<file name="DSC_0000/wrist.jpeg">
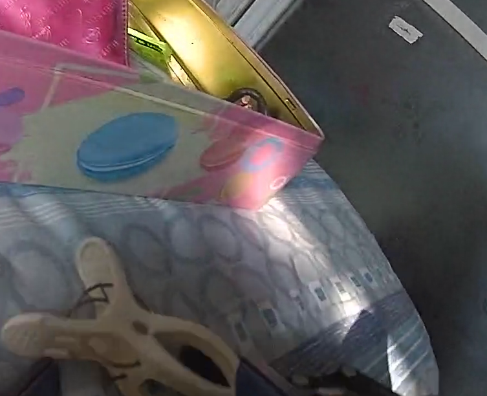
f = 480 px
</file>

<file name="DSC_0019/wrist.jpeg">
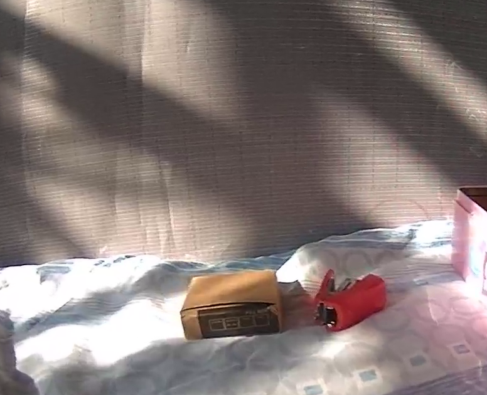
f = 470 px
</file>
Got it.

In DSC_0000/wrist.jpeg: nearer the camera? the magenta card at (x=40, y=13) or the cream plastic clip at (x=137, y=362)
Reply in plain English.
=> The cream plastic clip.
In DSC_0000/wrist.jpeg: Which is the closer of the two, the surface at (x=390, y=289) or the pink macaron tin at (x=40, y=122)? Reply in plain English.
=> The pink macaron tin at (x=40, y=122), it seems.
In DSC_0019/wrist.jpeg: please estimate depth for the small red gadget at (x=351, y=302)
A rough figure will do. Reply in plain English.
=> 30 cm or so.
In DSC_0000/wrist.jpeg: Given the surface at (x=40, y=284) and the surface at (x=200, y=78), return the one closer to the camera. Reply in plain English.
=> The surface at (x=40, y=284) is closest.
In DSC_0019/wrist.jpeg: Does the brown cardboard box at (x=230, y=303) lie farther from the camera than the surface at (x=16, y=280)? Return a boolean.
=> False
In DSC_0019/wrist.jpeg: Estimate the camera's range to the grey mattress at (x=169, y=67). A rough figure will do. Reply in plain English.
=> 38 cm from the camera.
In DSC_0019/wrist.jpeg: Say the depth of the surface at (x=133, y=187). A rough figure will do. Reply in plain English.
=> It's roughly 41 cm from the lens.
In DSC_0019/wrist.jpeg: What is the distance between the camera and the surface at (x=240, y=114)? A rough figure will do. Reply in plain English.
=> Looks like 40 cm.
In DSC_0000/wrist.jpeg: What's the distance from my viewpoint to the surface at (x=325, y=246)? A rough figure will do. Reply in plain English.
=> The camera is 37 cm from the surface at (x=325, y=246).
